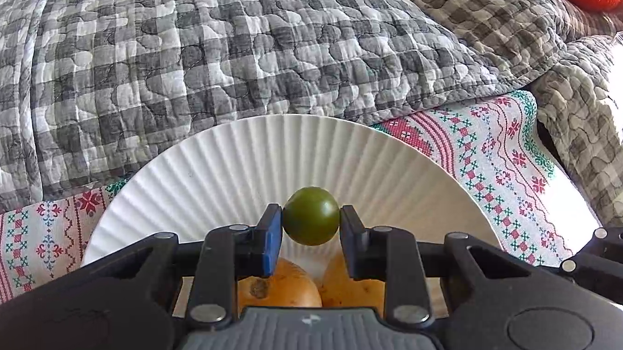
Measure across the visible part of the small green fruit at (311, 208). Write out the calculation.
Physical size ~ 2.6 cm
Edge pixels: (311, 186), (311, 246)
Apparent size = 246 - 186 = 60 px
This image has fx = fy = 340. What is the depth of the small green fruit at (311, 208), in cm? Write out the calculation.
Distance from the camera = focal length * physical size / apparent size = 340 * 2.6 / 60 = 14.7 cm
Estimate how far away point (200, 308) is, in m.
0.06
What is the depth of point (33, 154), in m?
0.17
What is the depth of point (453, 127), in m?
0.23
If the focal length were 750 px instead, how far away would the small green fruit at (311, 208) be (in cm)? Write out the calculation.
Distance from the camera = focal length * physical size / apparent size = 750 * 2.6 / 60 = 32.5 cm
